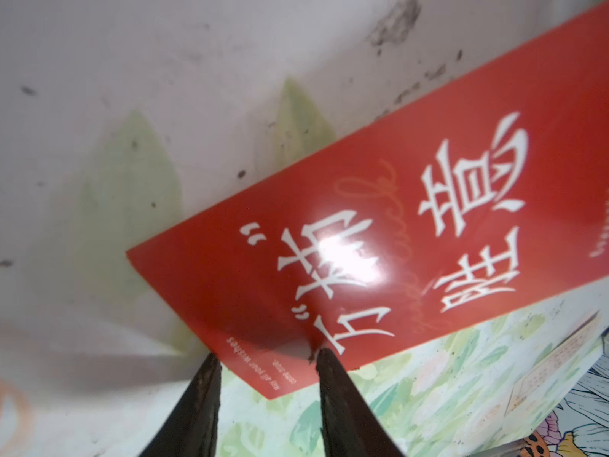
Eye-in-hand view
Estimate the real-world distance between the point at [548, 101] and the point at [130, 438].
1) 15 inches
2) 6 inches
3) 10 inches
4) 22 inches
2) 6 inches
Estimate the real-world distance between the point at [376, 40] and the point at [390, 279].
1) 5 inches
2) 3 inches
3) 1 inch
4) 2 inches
2) 3 inches
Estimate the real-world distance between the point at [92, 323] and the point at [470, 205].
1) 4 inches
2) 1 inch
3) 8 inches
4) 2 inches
1) 4 inches
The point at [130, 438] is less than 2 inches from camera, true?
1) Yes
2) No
2) No
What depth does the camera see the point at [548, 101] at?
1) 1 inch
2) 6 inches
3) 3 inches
3) 3 inches
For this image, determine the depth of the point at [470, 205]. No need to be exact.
3 inches
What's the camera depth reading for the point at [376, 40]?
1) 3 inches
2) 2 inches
1) 3 inches
